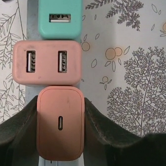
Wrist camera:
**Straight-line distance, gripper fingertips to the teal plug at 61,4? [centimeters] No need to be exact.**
about 7 cm

